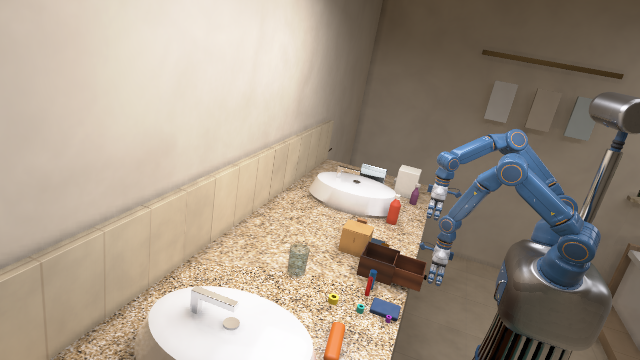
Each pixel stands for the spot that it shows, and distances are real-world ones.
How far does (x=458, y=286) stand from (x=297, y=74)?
7.682 ft

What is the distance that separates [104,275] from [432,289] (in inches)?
109.19

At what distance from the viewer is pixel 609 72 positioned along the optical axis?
319.7 cm

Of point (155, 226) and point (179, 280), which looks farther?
point (179, 280)

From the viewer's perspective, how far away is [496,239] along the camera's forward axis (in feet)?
12.59

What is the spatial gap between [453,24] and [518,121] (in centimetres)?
98.8

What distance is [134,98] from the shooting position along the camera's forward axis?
1127 mm

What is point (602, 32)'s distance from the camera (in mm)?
3151

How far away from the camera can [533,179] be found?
1.38 m

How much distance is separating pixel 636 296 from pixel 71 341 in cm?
373.8

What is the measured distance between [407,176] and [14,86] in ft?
6.79

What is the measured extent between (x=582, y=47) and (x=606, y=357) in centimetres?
231.2

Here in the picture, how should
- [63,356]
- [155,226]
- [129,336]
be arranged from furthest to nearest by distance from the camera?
[155,226] > [129,336] > [63,356]

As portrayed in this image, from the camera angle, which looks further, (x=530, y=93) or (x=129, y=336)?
(x=530, y=93)

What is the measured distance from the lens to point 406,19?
11.732 feet

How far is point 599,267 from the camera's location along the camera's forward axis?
3613 mm

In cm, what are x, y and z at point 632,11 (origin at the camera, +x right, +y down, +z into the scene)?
(231.5, -124.8, 305.8)

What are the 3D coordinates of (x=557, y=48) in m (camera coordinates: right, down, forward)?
(1.884, -1.043, 3.274)

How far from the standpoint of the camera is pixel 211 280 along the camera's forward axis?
4.774 ft

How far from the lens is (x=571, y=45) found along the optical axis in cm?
323.8

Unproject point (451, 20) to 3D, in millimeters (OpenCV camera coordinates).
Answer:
(1104, -1339, 3464)

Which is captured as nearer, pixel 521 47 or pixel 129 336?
pixel 129 336

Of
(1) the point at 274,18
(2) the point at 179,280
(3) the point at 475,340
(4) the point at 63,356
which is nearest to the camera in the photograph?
(4) the point at 63,356
